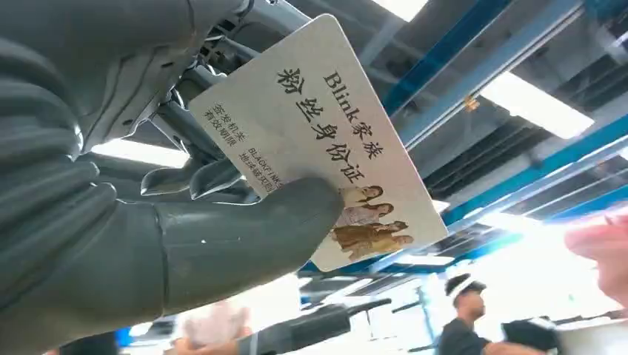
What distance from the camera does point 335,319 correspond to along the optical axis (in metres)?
0.463

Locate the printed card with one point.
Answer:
(326, 140)

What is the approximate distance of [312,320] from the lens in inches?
17.76

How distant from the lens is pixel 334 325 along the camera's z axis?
45.9cm
